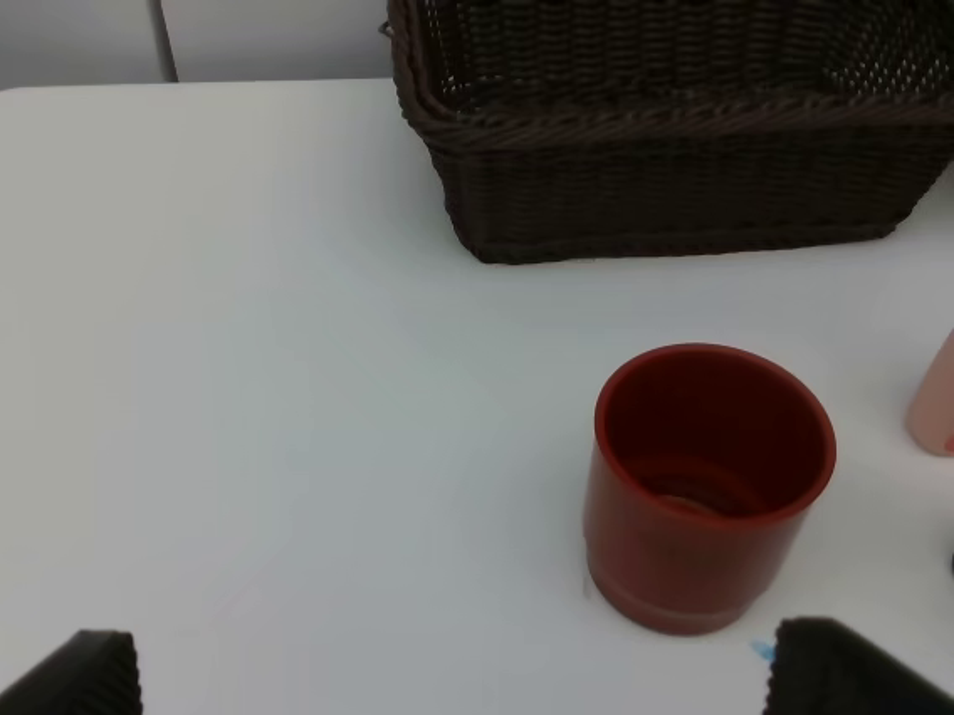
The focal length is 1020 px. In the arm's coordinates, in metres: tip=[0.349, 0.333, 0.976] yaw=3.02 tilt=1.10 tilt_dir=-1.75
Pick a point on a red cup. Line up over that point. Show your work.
Red cup: pixel (712, 487)
Where the gripper would land: below the image
Error right in the image ≈ 0.147 m
Error up in the image ≈ 0.199 m
Image right, in the arm's axes = (cos(yaw), sin(yaw)) = (cos(3.02), sin(3.02)) = (-0.993, 0.121)
Image up, in the arm's axes = (-sin(yaw), cos(yaw)) = (-0.121, -0.993)
Move = error right · image right + error up · image up = 0.147 · (-0.993, 0.121) + 0.199 · (-0.121, -0.993) = (-0.170, -0.180) m
Goal = tip + move = (0.349, 0.333) + (-0.170, -0.180) = (0.179, 0.153) m
Length of the move = √((-0.170)² + (-0.180)²) = 0.248 m
Lined up already (within 0.02 m)? 0.248 ≥ 0.02, so no
